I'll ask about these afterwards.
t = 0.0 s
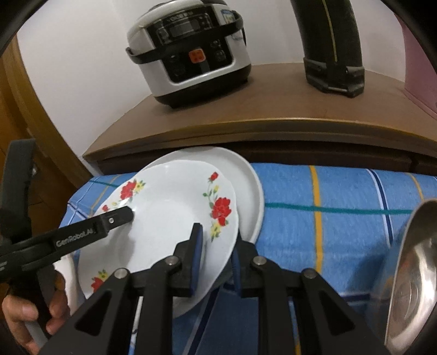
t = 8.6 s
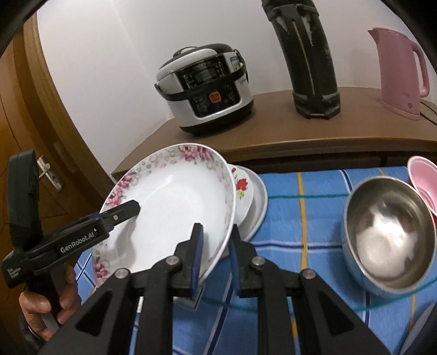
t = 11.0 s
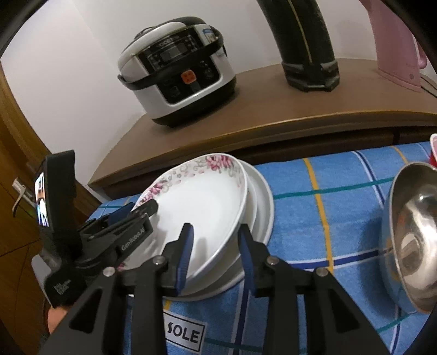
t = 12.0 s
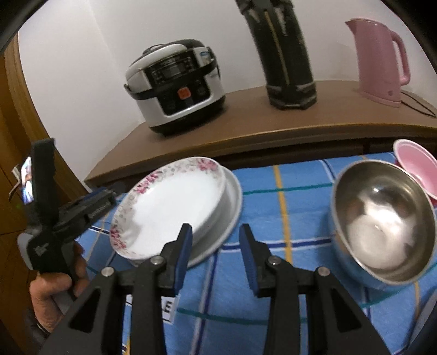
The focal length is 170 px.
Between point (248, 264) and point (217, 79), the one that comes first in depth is point (248, 264).
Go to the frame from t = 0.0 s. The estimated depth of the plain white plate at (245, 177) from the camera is 172 millimeters.
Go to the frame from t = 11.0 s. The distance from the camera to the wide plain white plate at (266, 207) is 167 millimeters.
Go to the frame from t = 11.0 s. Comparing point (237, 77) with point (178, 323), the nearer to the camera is point (178, 323).
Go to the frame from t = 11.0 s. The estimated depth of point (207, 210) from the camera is 185 millimeters.
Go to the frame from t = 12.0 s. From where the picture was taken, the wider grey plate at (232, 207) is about 206 millimeters away.
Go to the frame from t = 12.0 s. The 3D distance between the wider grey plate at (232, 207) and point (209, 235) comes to 47 millimeters.
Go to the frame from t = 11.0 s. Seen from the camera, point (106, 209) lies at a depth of 317 millimeters.
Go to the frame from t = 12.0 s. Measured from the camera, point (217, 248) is 178 millimeters away.
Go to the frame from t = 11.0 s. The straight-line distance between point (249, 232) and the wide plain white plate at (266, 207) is 66 millimeters.
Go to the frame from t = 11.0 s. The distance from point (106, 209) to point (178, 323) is 292 millimeters.
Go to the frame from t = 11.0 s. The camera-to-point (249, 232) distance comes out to 110 millimeters.
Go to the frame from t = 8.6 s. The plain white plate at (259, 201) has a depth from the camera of 232 millimeters.
